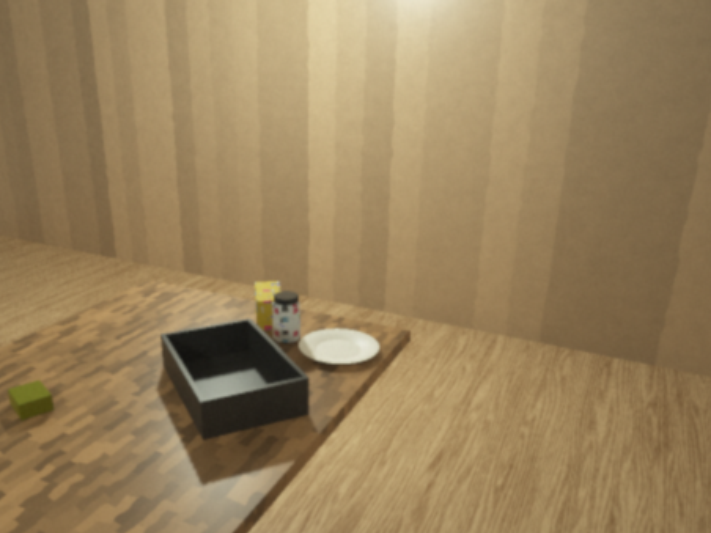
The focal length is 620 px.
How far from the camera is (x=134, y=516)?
830 mm

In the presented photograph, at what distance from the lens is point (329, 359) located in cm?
130.3

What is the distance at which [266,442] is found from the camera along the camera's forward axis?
102.2cm

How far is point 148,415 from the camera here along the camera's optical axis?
1078mm

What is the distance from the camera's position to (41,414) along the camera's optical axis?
41.82 inches

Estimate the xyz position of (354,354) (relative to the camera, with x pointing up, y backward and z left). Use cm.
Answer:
(-19.4, -134.4, 0.6)

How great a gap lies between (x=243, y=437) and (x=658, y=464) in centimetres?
203.9

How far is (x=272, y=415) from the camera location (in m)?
1.07

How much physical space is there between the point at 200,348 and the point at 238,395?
0.29 meters

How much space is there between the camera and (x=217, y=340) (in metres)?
1.30

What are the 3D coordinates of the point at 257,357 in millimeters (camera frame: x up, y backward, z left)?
(-199, -1304, 212)

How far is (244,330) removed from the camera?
1.33m

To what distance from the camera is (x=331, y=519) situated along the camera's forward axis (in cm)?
209.1

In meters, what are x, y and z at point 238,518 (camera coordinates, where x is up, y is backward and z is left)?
(-0.357, -0.845, 0.165)
